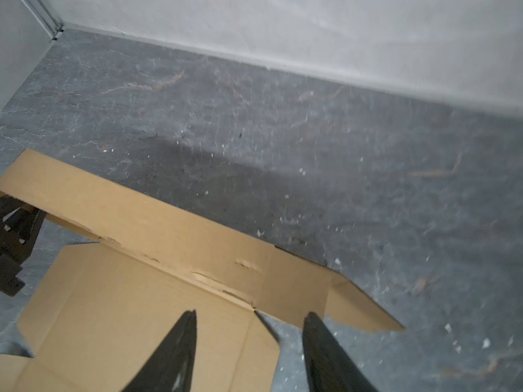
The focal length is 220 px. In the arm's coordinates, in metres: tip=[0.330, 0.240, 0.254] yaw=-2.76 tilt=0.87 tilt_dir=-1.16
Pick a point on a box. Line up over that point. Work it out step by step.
Box: at (140, 298)
Spot straight below the gripper: (252, 303)
Offset right in the image: about -0.165 m
Offset up in the image: about 0.007 m
Image right, in the arm's axes = (cos(yaw), sin(yaw)) = (cos(-2.76), sin(-2.76)) = (-0.928, -0.372)
Image up, in the arm's axes = (-sin(yaw), cos(yaw)) = (0.372, -0.928)
Move = offset right * image right + offset up * image up = -0.165 * (-0.928, -0.372) + 0.007 * (0.372, -0.928) = (0.156, 0.055) m
Target = tip + move = (0.330, 0.240) + (0.156, 0.055) = (0.486, 0.295) m
Distance to move = sqrt(0.156^2 + 0.055^2) = 0.165 m
Lined up before the move (within 0.02 m)? 0.165 >= 0.02, so no
